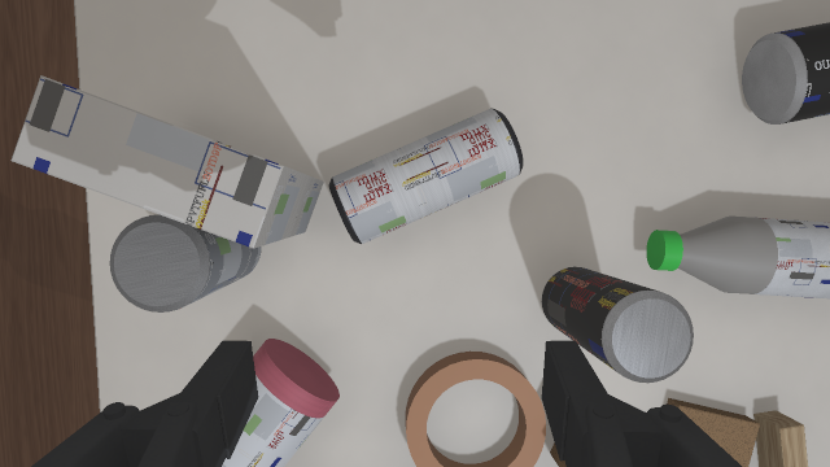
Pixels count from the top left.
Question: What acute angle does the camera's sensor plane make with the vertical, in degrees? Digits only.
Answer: 86

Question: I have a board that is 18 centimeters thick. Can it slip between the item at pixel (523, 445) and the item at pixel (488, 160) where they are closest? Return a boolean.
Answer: False

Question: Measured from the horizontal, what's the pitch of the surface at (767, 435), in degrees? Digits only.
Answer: 90

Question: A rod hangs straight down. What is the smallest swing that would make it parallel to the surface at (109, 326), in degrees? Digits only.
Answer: 90

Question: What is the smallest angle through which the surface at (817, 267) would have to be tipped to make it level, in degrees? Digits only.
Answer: 9

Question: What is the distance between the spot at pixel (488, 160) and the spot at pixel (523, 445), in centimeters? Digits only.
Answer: 22

